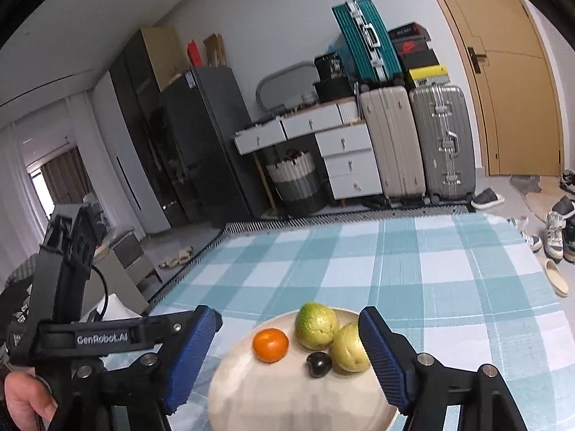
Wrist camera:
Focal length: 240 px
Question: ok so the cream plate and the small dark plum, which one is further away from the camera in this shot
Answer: The small dark plum.

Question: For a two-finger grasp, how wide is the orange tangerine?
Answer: About 4.3 cm.

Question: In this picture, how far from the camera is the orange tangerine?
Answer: About 25.9 cm.

